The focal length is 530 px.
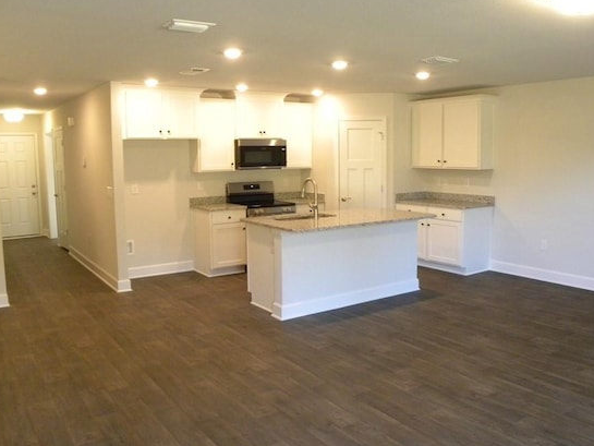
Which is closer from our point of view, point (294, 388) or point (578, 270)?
point (294, 388)

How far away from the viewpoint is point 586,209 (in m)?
5.87

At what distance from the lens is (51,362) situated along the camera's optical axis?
4.08 meters

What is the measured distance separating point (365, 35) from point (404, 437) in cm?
257

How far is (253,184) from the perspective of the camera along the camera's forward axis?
7580 millimetres

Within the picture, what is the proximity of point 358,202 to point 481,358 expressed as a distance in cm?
366

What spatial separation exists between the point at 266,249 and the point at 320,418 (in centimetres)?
225

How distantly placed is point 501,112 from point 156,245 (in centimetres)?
478

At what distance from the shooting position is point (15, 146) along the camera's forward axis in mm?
10119

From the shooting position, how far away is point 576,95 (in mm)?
5850

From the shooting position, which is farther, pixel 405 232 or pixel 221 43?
pixel 405 232

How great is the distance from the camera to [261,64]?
4773 mm

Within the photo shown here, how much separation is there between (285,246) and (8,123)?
7.71 metres

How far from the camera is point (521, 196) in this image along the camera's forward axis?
650 cm

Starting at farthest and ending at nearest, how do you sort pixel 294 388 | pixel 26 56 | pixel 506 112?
pixel 506 112, pixel 26 56, pixel 294 388

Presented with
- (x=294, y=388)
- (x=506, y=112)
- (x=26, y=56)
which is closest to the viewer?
(x=294, y=388)

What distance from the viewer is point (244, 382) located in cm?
368

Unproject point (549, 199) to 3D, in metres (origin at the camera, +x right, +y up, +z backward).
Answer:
(3.00, 0.29, -6.20)

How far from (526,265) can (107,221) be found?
17.0 ft

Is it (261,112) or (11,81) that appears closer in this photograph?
(11,81)

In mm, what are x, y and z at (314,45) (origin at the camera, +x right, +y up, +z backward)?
(131, 1331, -3906)

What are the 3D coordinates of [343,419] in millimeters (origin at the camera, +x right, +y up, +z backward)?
(280, -1172, -3167)

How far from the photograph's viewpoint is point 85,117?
6.93m
